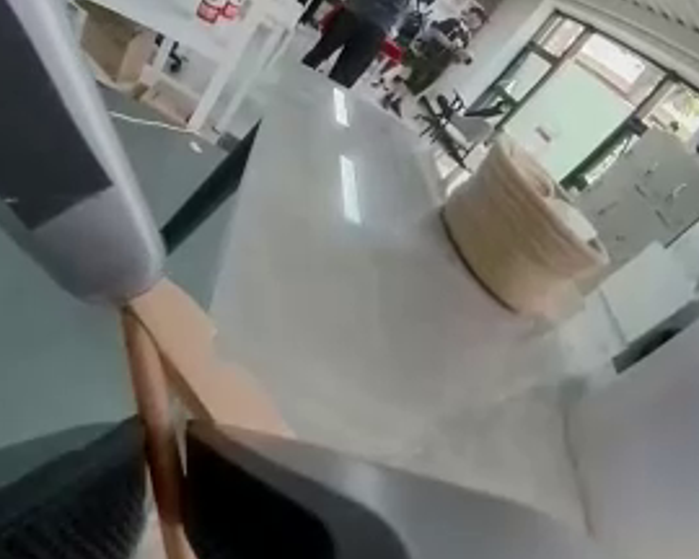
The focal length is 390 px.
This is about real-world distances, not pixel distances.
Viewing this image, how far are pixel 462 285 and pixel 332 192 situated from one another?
141 millimetres

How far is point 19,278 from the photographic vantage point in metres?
0.74

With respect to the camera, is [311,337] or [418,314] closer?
[311,337]

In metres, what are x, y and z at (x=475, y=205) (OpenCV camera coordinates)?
(0.116, -0.064, 0.378)

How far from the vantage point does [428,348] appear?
0.869ft

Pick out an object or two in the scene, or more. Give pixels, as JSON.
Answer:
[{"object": "hanger", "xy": [174, 544]}]

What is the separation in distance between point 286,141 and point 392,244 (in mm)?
112

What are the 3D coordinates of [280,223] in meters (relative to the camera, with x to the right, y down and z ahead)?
(-0.038, -0.032, 0.228)

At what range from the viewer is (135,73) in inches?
58.90

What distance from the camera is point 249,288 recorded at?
18.1cm

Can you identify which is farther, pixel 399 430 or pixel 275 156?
pixel 275 156

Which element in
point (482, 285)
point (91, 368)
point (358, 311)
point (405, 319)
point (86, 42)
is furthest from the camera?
point (86, 42)

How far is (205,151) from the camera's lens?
1.67 m

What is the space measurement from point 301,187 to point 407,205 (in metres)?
0.14

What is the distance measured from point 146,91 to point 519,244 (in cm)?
179.4

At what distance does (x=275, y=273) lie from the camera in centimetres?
20.1

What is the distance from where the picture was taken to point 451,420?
24.3cm

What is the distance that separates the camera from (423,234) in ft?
1.18
